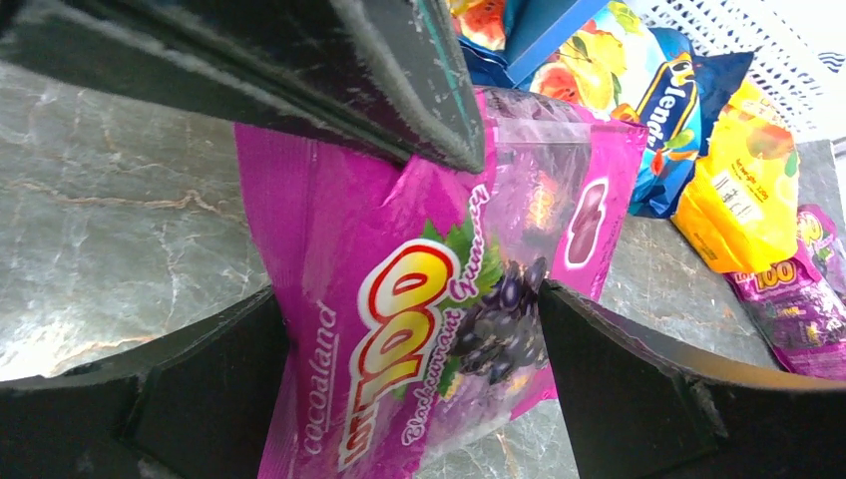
Input: In this image, is the glossy purple grape-printed pouch seen at <412, 249> less than 100 mm from the tips of the fingers? True or false?
Output: True.
